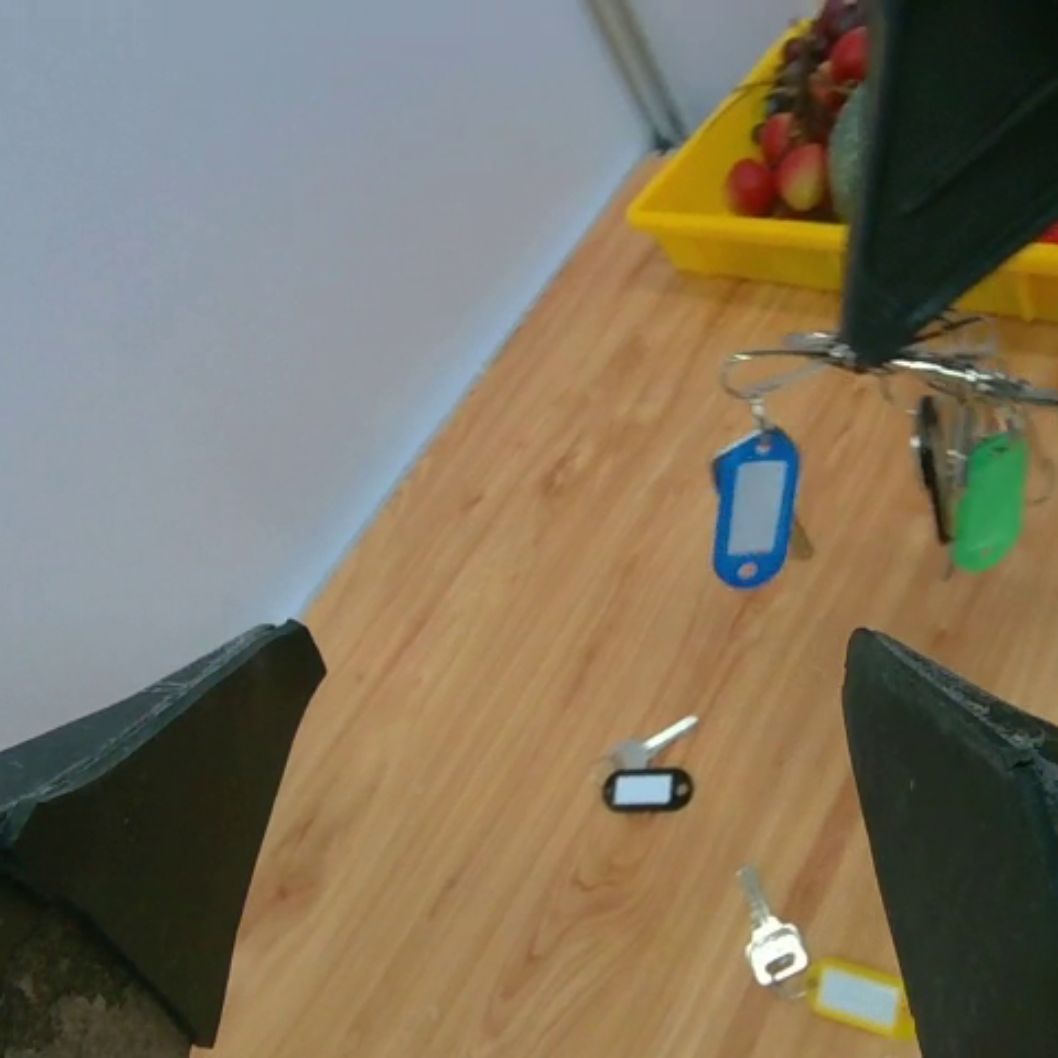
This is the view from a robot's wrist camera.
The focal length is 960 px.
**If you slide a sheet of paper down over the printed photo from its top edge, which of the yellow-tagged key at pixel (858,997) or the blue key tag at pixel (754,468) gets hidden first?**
the blue key tag

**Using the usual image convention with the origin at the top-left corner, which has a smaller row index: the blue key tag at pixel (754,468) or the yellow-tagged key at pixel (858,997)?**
the blue key tag

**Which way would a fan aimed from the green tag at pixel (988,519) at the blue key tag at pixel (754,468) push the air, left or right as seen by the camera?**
left

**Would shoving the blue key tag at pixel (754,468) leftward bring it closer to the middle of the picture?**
yes

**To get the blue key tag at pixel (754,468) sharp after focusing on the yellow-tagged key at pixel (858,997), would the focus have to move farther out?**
no

